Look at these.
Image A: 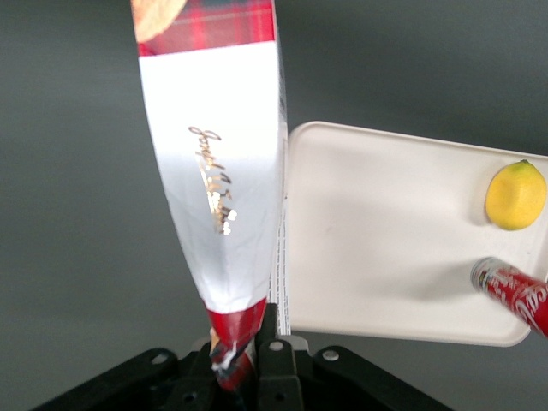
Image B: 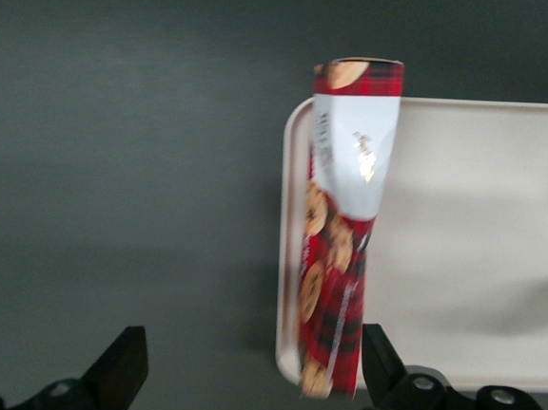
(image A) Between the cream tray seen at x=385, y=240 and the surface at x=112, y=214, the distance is thirty-four centimetres.
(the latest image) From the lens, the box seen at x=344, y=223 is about twenty-four centimetres away.
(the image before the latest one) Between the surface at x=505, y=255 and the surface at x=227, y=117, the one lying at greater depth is the surface at x=505, y=255.
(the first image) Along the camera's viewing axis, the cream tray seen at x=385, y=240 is forty-three centimetres out.
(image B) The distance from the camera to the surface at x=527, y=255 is thirty-three centimetres.
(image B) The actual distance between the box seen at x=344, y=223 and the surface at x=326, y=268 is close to four centimetres.
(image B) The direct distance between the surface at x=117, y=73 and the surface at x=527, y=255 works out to forty centimetres.
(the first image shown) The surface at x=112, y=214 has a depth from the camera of forty centimetres.
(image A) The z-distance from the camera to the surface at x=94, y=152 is thirty-eight centimetres.
